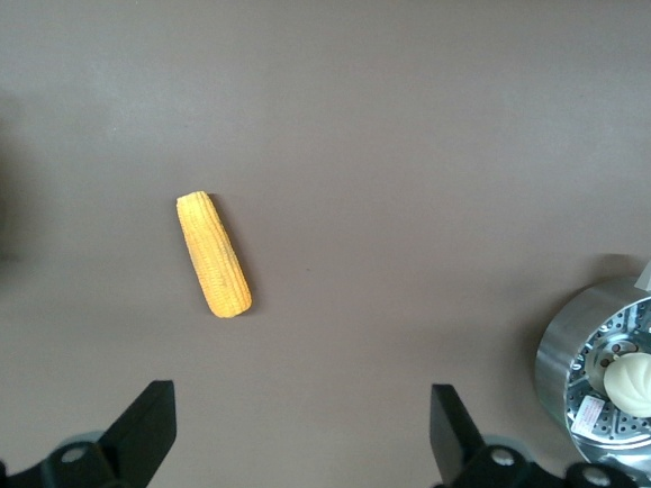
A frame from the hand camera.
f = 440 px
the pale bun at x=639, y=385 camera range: 52 centimetres.
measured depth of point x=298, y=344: 57 centimetres.
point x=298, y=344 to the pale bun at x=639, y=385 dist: 42 centimetres.
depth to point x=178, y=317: 56 centimetres.
